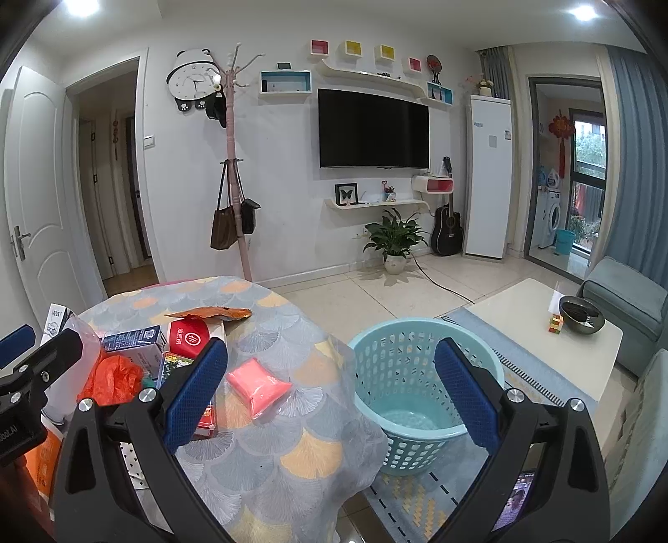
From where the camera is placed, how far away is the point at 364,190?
203.1cm

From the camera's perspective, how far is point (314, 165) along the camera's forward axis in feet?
5.884

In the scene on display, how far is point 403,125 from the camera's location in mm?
1877

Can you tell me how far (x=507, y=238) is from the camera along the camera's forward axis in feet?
7.655

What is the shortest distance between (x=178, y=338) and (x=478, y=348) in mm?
462

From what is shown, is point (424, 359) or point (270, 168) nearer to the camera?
point (424, 359)

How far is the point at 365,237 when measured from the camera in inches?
85.72

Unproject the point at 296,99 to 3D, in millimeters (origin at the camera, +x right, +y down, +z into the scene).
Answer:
(-271, -1244, 1547)

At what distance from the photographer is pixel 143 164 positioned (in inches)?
50.98

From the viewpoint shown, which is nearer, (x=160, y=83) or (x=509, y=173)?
(x=160, y=83)

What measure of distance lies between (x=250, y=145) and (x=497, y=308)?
5.738 ft

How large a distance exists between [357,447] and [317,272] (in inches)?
75.39

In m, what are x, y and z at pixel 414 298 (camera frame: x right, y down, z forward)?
(0.586, 0.189, 1.794)

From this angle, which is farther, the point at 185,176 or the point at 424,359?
the point at 185,176

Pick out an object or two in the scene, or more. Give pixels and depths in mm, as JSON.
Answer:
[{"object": "basket", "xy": [421, 334], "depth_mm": 476}]

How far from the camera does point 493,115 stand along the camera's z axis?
69.63 inches

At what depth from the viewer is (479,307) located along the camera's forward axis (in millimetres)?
932

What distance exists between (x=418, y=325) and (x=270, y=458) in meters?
0.376
